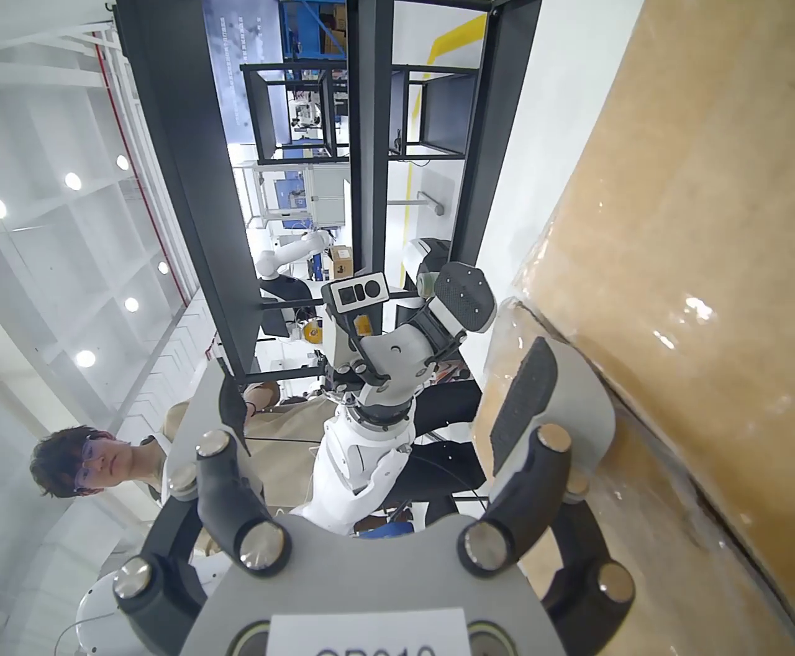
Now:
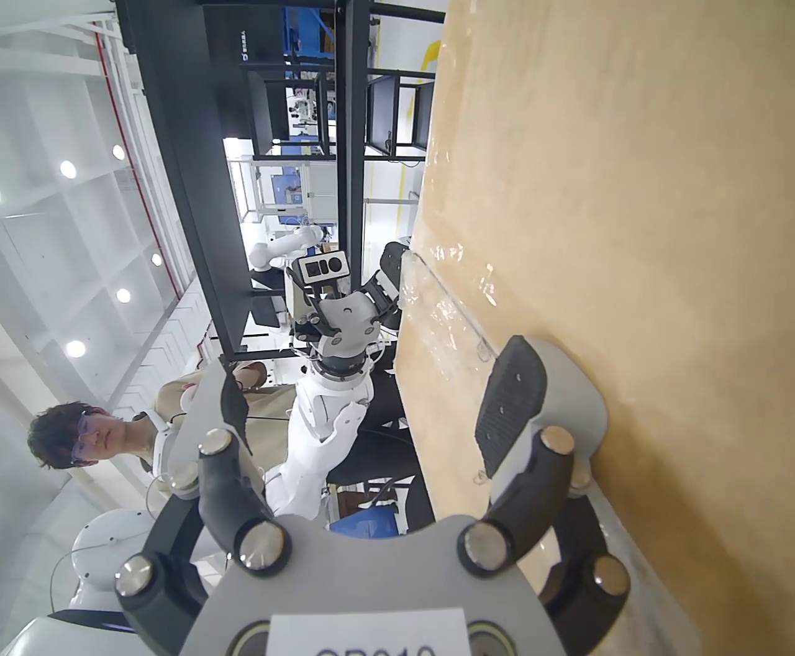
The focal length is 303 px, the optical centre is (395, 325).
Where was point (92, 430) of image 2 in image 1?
[97, 456]
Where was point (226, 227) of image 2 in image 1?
[232, 235]
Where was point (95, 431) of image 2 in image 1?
[101, 456]
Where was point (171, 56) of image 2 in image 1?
[167, 51]
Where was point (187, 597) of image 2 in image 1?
on the gripper
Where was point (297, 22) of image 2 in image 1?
[296, 24]
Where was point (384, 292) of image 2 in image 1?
[442, 325]
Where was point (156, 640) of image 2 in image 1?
on the gripper
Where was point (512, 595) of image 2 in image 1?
on the gripper
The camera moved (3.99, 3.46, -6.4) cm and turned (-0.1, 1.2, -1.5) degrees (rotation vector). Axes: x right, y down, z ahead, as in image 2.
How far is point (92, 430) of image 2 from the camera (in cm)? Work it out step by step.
In image 1: (97, 456)
Lens distortion: too large to triangulate
Estimated depth ≈ 85.8 cm
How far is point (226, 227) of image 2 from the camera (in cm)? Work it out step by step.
In image 1: (232, 235)
Lens distortion: small
With the camera's turn undone = (232, 235) rotated by (0.1, -1.2, 1.5) degrees = (226, 229)
Parallax in y = 229 - 227 = 2 px, too small to triangulate
Estimated depth ≈ 74.3 cm
